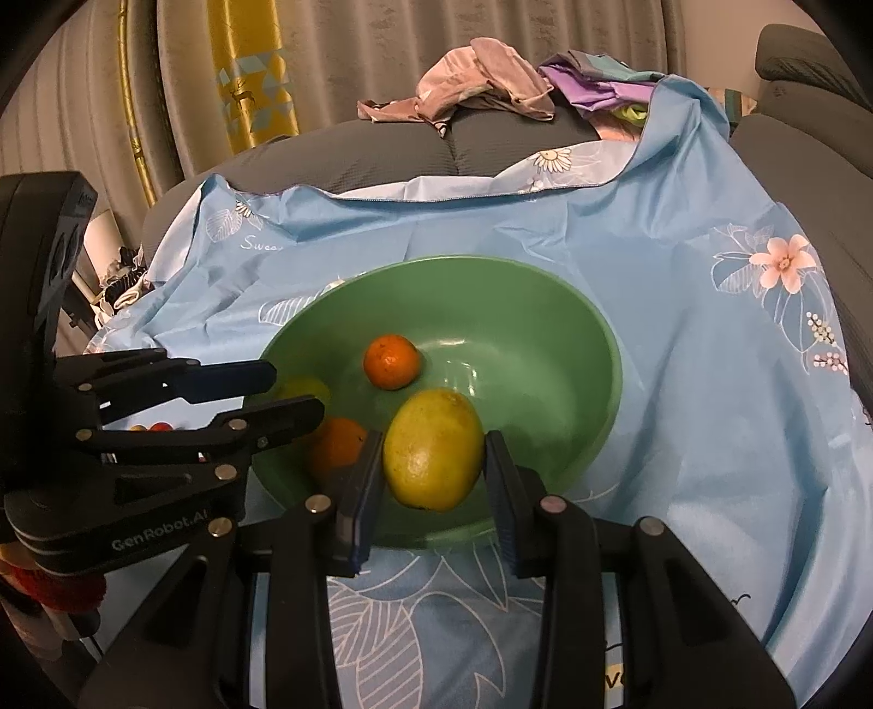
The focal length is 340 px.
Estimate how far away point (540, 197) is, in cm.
47.2
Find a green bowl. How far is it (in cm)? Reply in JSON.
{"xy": [498, 331], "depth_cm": 25.0}
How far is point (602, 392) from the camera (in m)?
0.146
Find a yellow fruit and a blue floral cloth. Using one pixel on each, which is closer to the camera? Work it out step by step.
Yellow fruit: at (435, 439), depth ≈ 9.9 cm
Blue floral cloth: at (707, 429), depth ≈ 18.9 cm
Comparison: 9.9 < 18.9
Answer: yellow fruit
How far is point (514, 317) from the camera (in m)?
0.237
